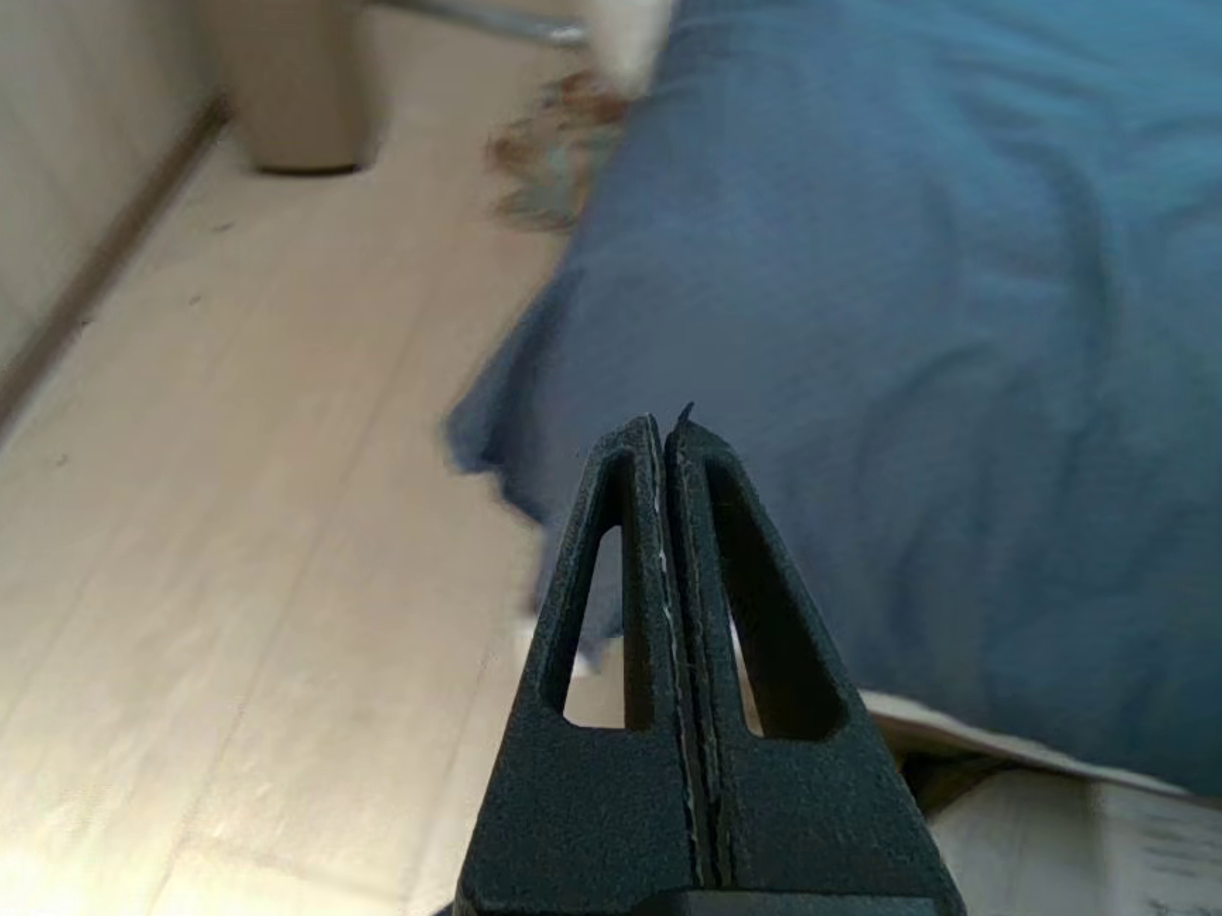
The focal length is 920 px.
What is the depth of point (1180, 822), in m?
0.545
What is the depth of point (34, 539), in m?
0.825
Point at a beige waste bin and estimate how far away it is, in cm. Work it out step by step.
Location: (281, 65)
Edges: (219, 77), (366, 42)
Apparent size = √((366 - 219)² + (77 - 42)²) = 151 px
Actual size ≈ 15.3 cm
Distance = focal length × actual size / apparent size = 920 × 15.3 / 151 = 93.2 cm
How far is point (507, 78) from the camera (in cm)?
110.7
